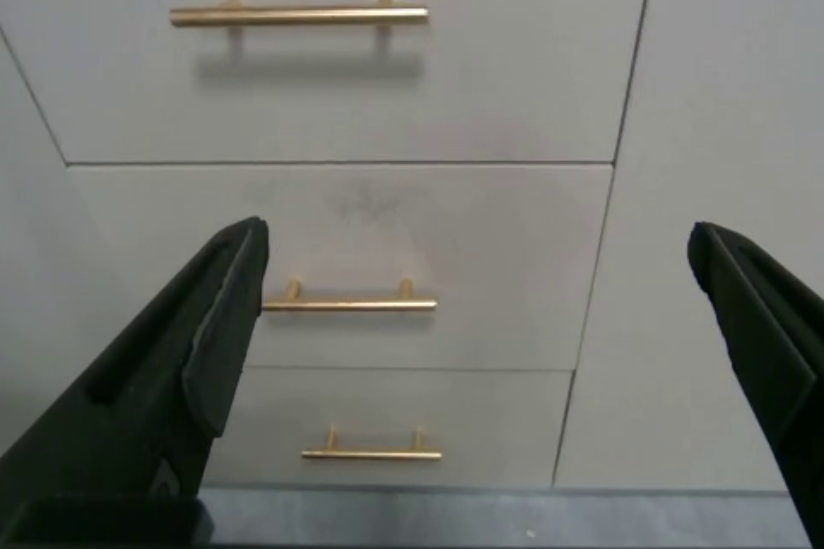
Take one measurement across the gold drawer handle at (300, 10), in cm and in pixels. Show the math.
Physical size ≈ 14.6 cm
Edges: (170, 12), (428, 9)
Size in pixels = √((428 − 170)² + (12 − 9)²) = 258 px
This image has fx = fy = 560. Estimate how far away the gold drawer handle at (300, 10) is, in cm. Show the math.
Distance from the camera = focal length × physical size ÷ size in pixels = 560 × 14.6 ÷ 258 = 31.7 cm
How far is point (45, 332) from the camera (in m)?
0.543
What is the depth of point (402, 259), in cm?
46.8
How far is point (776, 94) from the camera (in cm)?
37.1
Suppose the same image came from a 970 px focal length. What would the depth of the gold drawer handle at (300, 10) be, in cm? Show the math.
Distance from the camera = focal length × physical size ÷ size in pixels = 970 × 14.6 ÷ 258 = 54.9 cm
